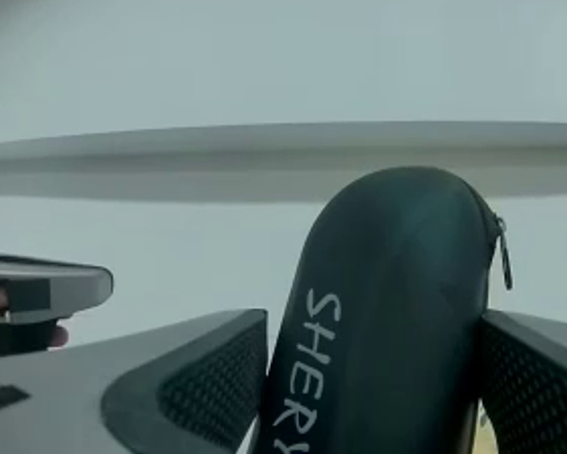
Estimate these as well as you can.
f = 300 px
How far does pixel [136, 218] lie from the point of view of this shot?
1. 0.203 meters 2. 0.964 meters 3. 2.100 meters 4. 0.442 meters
2.

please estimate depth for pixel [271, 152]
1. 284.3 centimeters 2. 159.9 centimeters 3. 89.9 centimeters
3.

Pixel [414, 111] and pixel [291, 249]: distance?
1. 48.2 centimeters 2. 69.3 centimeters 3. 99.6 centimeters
1.

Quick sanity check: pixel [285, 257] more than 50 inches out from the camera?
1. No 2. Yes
1.

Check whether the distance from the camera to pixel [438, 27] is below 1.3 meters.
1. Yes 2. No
1.

